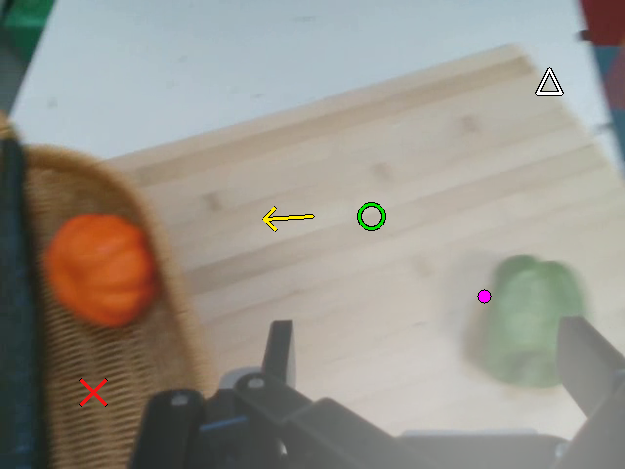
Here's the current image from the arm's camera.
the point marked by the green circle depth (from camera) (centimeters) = 50.6
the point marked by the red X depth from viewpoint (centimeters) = 43.3
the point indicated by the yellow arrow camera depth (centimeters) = 51.2
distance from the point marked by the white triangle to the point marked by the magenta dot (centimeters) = 24.9
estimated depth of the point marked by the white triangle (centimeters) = 58.0
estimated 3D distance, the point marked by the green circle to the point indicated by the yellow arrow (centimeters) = 9.3
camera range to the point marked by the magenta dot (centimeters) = 46.2
